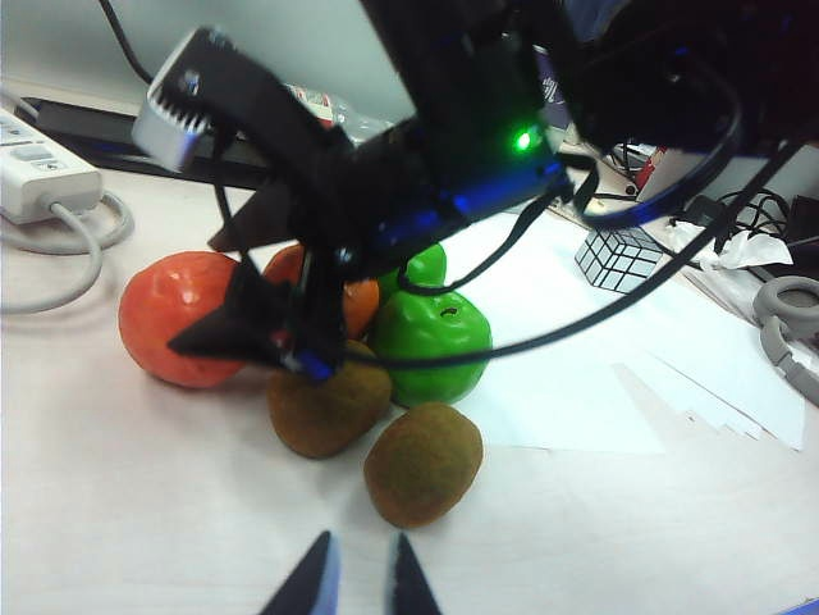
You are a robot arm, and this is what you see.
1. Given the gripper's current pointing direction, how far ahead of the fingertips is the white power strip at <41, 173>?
29.4 cm
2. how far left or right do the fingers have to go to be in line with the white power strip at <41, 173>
left by 23.1 cm
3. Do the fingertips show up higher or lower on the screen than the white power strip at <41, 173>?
lower
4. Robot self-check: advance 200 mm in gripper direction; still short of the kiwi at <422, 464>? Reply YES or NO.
NO
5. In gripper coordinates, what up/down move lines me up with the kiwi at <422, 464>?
down by 12.5 cm
